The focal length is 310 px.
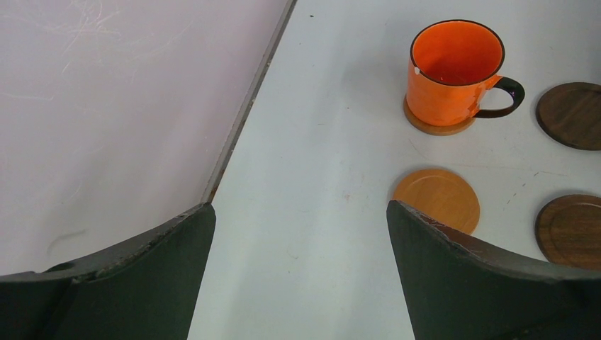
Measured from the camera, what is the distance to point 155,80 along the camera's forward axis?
0.343 meters

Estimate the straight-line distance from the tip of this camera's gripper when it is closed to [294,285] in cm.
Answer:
21.3

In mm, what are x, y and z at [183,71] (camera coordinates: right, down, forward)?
(-148, -123, 378)

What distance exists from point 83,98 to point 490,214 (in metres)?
0.417

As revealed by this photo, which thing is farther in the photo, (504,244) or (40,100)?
(504,244)

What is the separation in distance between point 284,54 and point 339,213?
0.276m

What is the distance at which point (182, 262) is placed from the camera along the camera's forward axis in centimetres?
11.0

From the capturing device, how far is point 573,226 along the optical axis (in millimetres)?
297

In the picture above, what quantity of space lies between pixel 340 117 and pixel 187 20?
0.739 ft

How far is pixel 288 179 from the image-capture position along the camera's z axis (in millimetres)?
390

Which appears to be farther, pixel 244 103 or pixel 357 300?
pixel 244 103

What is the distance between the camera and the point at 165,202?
1.265 ft

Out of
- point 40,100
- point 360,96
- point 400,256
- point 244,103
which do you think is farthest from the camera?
point 244,103

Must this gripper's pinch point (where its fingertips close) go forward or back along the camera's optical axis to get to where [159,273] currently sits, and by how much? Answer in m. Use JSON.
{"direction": "back", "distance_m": 0.056}

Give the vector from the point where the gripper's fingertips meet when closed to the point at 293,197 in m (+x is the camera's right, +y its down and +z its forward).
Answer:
(-0.010, 0.014, 0.229)

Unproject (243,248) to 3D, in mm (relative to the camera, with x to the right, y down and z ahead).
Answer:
(-71, 94, 364)

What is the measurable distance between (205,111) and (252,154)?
90 mm

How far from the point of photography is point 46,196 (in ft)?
0.862

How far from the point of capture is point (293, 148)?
40.8 cm

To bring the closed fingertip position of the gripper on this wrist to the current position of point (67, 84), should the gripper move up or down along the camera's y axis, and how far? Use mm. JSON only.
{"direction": "up", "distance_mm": 93}

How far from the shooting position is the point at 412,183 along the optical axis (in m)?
0.349

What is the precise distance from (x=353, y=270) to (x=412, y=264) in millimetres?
223

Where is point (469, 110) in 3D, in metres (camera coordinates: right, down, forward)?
(0.187, -0.067, 0.339)

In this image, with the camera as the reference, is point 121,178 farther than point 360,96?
No

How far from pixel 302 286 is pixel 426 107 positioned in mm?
242

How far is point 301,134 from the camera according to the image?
1.359 feet

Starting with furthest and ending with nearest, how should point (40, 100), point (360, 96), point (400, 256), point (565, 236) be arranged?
point (360, 96)
point (565, 236)
point (40, 100)
point (400, 256)
